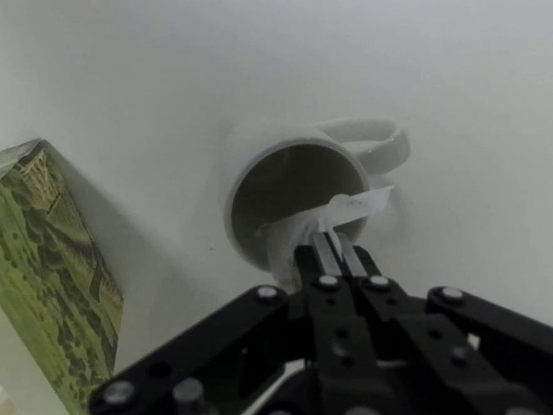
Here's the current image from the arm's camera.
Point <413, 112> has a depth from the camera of thirteen inches.
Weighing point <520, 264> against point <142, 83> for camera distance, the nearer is point <142, 83>.
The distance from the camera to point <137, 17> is ten inches.
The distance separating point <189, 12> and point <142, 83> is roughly two inches.
